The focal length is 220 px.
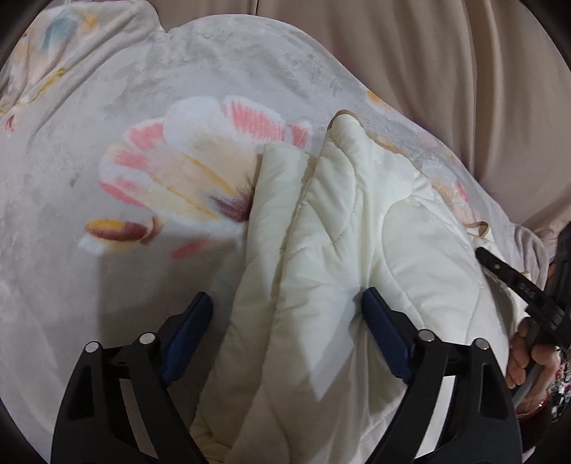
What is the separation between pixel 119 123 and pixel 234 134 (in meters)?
0.118

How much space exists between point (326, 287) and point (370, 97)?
39.2 cm

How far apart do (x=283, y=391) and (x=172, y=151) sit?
0.179 metres

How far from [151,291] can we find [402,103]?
1.635 ft

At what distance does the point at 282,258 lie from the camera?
0.113 meters

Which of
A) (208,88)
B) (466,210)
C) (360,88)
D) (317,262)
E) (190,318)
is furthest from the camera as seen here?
(360,88)

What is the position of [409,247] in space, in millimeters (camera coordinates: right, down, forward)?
(81, 10, 124)

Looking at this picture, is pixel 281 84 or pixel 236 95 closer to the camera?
pixel 236 95

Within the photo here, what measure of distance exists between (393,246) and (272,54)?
0.992 ft

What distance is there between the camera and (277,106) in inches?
8.68

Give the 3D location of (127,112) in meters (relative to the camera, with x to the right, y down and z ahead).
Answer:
(-0.155, -0.119, 0.154)

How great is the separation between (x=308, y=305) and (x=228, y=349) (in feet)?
0.150

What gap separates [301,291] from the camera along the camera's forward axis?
0.320 ft

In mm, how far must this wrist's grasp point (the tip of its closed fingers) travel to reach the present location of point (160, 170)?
124

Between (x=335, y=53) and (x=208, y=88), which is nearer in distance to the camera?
(x=208, y=88)

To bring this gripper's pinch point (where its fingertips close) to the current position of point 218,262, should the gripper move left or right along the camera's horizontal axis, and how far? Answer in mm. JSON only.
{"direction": "left", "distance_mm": 38}

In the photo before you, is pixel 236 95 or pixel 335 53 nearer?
pixel 236 95

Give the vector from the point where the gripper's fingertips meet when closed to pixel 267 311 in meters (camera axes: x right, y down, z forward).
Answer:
(-0.008, 0.003, -0.030)

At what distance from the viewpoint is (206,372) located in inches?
3.65

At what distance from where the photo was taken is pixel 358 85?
32.4 cm

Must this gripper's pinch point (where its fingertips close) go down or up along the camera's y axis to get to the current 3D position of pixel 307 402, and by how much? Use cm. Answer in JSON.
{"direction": "down", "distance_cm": 3.5}

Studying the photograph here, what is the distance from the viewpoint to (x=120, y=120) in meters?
0.148

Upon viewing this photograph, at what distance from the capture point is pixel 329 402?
72 mm

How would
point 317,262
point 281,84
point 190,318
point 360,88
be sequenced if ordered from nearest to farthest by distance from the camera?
point 190,318 → point 317,262 → point 281,84 → point 360,88

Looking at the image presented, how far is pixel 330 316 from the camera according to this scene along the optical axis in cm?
9.3

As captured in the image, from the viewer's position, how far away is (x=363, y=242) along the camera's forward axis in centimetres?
11.8

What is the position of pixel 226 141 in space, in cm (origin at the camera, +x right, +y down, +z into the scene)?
(-5.0, -8.0, 17.7)
